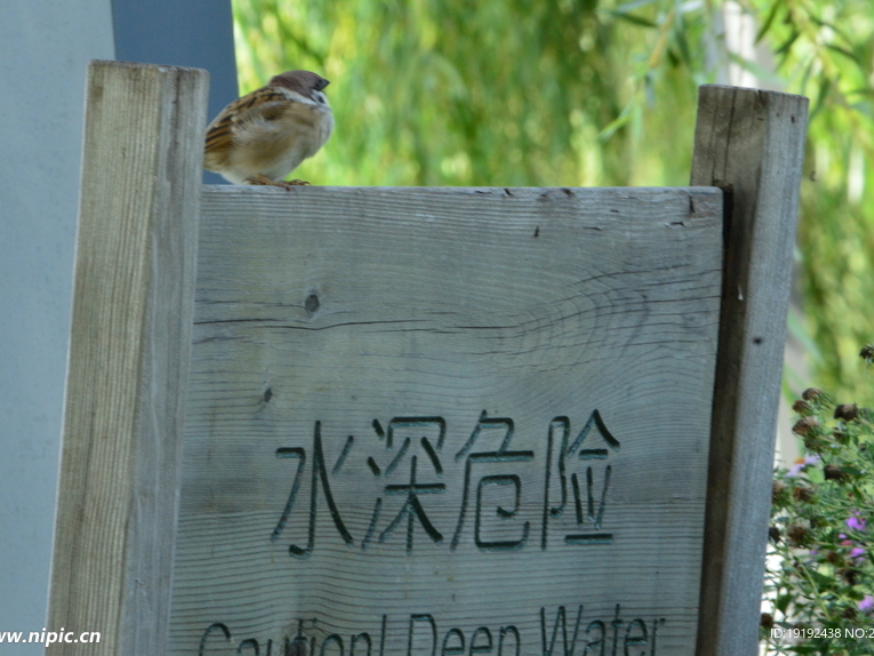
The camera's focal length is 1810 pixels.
1. depth of the sparrow
(in meters) Answer in JSON.
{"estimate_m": 1.39}
2. What's the depth to the spot at (640,366), in meters? Answer in JSON.
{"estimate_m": 1.39}
3. Range to the spot at (256,209), in meters? Answer in JSON.
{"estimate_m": 1.22}
4. depth from camera for the spot at (245,480)
(in meters) Answer in JSON.
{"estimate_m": 1.22}
5. What is the distance between the camera and the spot at (1,479), in meters? Answer in JSON.
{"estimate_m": 1.53}
6. The sparrow near (270,130) to the spot at (245,480), how far, in meters? Answer in JSON.
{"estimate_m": 0.30}
